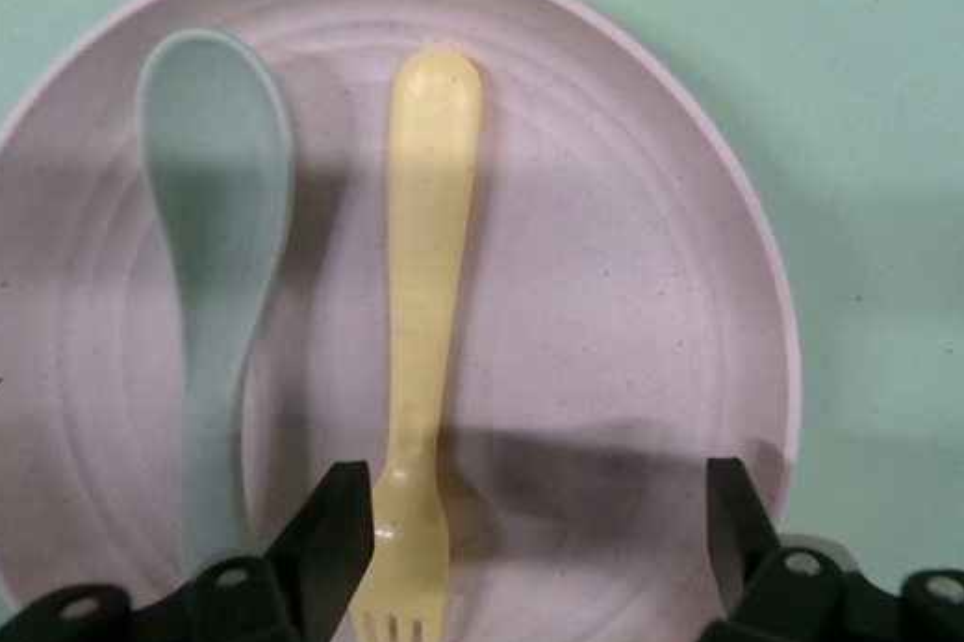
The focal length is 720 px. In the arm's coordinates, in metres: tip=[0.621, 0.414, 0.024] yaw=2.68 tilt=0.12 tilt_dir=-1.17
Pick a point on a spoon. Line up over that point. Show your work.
Spoon: at (215, 205)
Going straight down, the gripper lands at: (549, 458)
Offset right in the image ≈ -0.074 m
Offset up in the image ≈ 0.065 m
Image right, in the arm's axes = (cos(yaw), sin(yaw)) = (cos(2.68), sin(2.68)) = (-0.895, 0.445)
Image up, in the arm's axes = (-sin(yaw), cos(yaw)) = (-0.445, -0.895)
Move = offset right × image right + offset up × image up = -0.074 × (-0.895, 0.445) + 0.065 × (-0.445, -0.895) = (0.037, -0.091) m
New position = tip + move = (0.621, 0.414) + (0.037, -0.091) = (0.658, 0.323) m
Distance to move = √(0.037² + (-0.091)²) = 0.098 m
Lined up before the move (within 0.02 m)? 0.098 ≥ 0.02, so no
